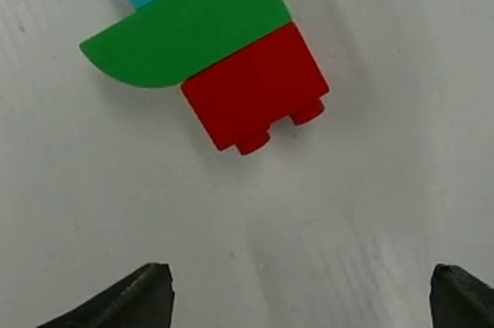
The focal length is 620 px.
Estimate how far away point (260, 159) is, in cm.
18.5
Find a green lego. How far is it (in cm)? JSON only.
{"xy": [217, 13], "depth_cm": 14.3}
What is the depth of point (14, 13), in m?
0.170
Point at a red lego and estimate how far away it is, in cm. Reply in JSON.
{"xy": [269, 82], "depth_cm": 14.9}
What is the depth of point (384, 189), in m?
0.190
